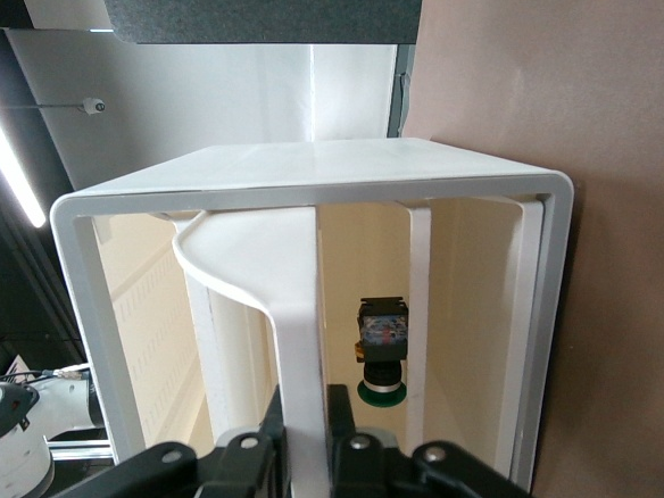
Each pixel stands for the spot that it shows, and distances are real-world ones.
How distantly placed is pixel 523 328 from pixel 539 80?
0.557ft

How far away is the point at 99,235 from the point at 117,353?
0.256 ft

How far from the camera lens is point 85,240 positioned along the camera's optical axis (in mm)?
257

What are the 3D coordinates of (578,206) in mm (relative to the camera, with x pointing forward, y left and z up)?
(258, -146, 25)

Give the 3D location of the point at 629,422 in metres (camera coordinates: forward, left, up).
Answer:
(0.217, -0.151, -0.088)

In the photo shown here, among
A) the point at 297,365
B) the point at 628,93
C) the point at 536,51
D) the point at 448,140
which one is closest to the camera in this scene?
the point at 297,365

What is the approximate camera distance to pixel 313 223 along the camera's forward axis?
216mm

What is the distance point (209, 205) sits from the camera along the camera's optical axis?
0.802 ft

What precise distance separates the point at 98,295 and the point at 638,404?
301 millimetres

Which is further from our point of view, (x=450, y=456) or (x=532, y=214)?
(x=532, y=214)

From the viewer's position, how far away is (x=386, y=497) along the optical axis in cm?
8.9

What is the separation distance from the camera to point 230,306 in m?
0.262

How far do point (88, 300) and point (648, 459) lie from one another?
1.015ft

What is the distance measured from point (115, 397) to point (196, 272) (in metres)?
0.177

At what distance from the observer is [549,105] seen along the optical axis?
288 mm

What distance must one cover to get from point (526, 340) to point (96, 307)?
26.9 cm

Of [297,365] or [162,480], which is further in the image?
[297,365]

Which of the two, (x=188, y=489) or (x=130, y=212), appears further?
(x=130, y=212)

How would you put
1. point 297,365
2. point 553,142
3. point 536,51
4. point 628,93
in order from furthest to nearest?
point 536,51 > point 553,142 > point 628,93 > point 297,365

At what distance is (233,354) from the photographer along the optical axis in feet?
0.878

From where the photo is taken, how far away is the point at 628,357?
21.8cm

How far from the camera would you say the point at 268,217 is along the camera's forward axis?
23.0 centimetres

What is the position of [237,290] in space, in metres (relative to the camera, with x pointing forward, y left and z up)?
(0.143, 0.031, -0.013)
